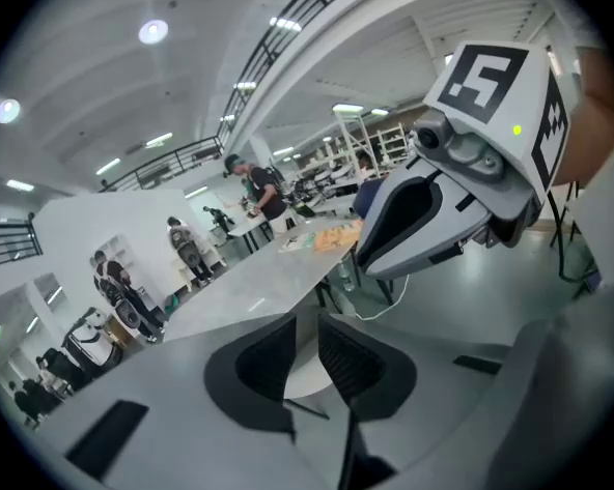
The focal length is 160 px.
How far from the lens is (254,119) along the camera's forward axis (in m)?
2.567

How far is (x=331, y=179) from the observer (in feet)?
8.171

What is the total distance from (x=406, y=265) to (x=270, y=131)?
15.959 feet

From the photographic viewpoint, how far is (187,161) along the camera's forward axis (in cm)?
392.8

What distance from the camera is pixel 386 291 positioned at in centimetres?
110.3

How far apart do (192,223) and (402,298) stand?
13.391 ft

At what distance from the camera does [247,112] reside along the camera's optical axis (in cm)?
244.4

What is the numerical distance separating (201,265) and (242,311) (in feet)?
9.850

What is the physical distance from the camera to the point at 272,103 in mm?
2054

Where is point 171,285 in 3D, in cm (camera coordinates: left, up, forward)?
(297.4, -92.7, 278.5)

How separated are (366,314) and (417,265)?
1244 millimetres

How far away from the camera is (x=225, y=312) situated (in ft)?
1.998

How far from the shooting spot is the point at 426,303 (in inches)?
38.02

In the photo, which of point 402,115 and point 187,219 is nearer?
point 187,219

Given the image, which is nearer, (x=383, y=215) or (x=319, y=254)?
(x=383, y=215)

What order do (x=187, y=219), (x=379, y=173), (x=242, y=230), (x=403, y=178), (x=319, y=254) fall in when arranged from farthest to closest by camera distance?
(x=187, y=219) > (x=379, y=173) > (x=242, y=230) > (x=319, y=254) > (x=403, y=178)

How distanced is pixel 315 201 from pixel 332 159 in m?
1.089

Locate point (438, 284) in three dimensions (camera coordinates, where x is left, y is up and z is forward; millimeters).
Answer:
(-1062, -334, 1035)

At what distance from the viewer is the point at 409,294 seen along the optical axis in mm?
1100

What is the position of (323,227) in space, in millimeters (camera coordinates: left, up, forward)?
(-100, 110, 962)

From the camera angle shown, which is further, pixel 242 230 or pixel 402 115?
pixel 402 115

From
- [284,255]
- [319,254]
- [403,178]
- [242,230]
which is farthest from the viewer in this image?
[242,230]

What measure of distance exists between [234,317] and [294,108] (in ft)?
13.345
